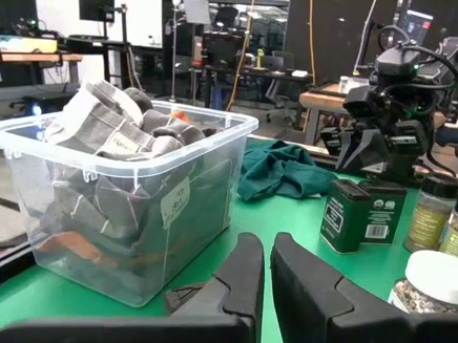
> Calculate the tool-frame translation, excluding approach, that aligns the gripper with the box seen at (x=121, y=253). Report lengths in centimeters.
11 to the left; 10 down
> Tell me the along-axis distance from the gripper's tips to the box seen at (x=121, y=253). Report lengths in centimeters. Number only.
17
